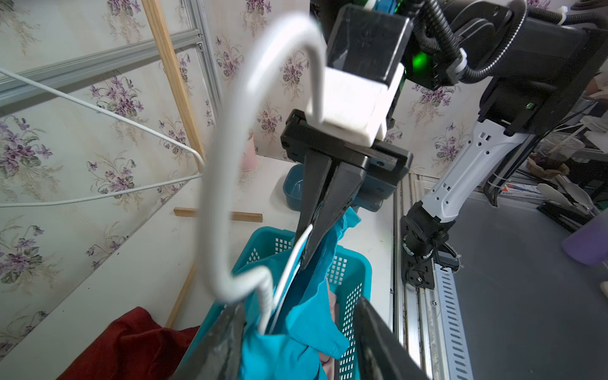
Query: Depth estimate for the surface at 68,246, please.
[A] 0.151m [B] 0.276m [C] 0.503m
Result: [C]
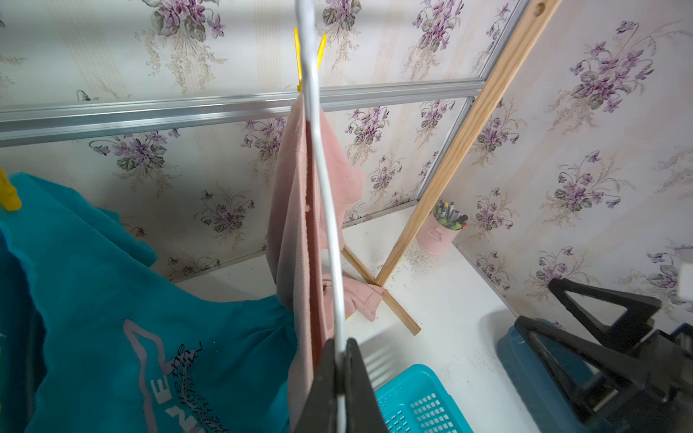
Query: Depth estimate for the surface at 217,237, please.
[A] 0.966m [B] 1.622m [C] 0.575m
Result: [C]
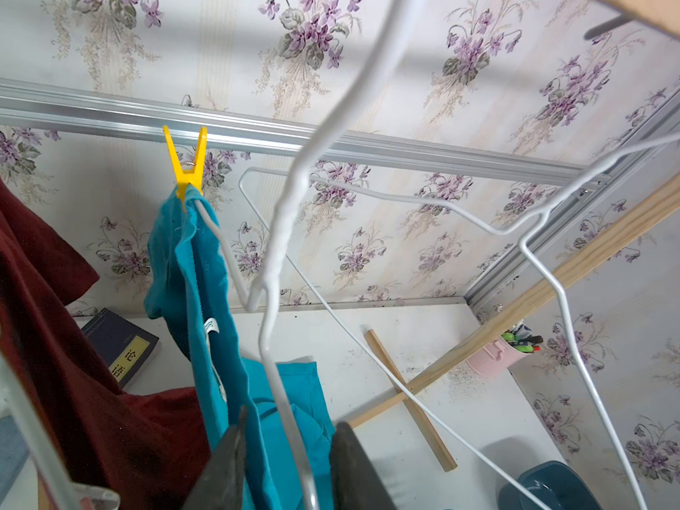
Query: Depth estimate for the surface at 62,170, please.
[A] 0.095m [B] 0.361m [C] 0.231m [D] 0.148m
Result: [B]
